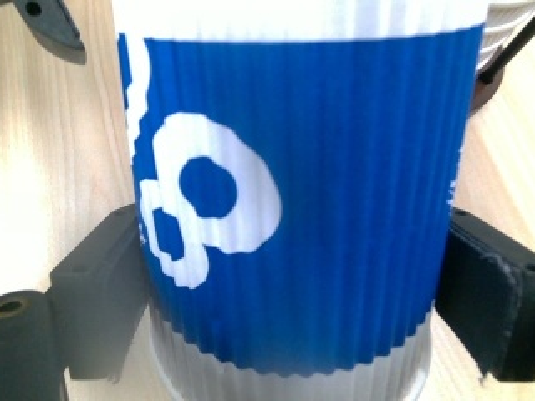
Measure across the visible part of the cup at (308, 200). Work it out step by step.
Actual span ~ 5.4 cm
Edges: (137, 200), (450, 200)
Span in the image = 450 - 137 = 313 px
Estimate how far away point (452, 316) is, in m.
0.082
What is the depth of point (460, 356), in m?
0.172
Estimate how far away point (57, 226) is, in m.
0.191
